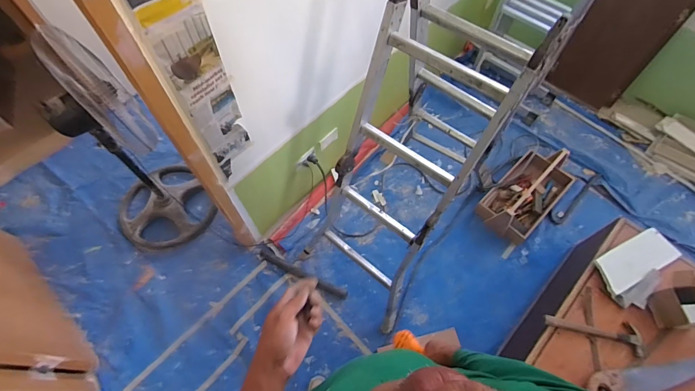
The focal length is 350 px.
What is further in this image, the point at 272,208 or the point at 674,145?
the point at 674,145

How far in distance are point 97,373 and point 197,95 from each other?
125.7cm

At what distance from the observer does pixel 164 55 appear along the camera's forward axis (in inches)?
30.99

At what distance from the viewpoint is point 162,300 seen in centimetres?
159.3

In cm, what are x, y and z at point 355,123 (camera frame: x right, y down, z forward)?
(2.5, -21.5, 104.5)

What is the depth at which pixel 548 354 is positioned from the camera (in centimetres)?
112.1

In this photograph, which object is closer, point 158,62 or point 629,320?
point 158,62

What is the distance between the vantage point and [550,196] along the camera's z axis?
171.6 centimetres

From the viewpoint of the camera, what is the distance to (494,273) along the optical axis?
5.099ft

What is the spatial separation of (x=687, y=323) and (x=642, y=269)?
7.81 inches

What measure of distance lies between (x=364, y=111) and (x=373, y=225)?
0.78m

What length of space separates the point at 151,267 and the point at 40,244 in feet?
1.78

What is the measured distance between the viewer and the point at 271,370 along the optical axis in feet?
1.65

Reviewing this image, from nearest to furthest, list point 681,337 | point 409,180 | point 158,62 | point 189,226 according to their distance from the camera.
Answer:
1. point 158,62
2. point 681,337
3. point 189,226
4. point 409,180

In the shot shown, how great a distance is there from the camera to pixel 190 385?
4.611ft

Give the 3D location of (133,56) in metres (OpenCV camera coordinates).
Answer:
(-0.450, -0.292, 0.735)

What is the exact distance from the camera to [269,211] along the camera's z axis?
5.240 ft

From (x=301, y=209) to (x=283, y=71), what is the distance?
2.261 feet

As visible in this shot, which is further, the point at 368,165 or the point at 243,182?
the point at 368,165

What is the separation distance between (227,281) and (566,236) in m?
1.58

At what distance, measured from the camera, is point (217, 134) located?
105.2 cm

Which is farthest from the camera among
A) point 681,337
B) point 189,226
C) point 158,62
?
point 189,226

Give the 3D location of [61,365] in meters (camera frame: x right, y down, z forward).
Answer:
(-1.034, 0.614, 1.261)
